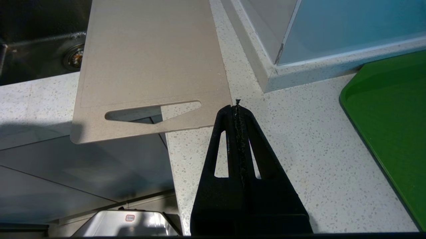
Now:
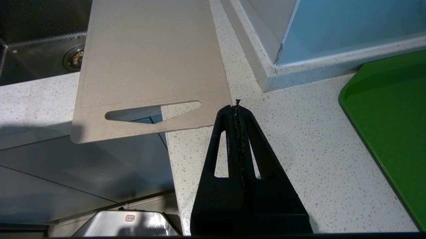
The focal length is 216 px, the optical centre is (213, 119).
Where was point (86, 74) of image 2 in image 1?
[86, 75]
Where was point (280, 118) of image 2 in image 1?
[280, 118]
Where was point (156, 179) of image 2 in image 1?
[156, 178]
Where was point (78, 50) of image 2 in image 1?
[78, 50]
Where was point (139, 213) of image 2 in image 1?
[139, 213]
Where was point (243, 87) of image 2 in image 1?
[243, 87]
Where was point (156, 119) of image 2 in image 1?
[156, 119]
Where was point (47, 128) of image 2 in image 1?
[46, 128]
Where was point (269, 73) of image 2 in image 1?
[269, 73]
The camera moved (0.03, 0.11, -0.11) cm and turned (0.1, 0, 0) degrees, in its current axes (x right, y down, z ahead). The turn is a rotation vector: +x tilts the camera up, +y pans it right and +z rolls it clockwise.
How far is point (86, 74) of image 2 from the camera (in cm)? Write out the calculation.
Match in image 1: (86, 75)
Lens distortion: small
Without the rotation = (86, 75) rotated by (-0.1, 0, 0) degrees = (86, 75)
Shift in y = 75 - 74 = 1 px, too small to triangulate
Depth by eye ≈ 36.9 cm
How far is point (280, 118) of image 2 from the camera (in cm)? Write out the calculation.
Match in image 1: (280, 118)
Lens distortion: small
Without the rotation = (280, 118) rotated by (-0.1, 0, 0) degrees = (280, 118)
Shift in x = 280 - 280 = 0 px, too small to triangulate
Depth by eye ≈ 32.3 cm
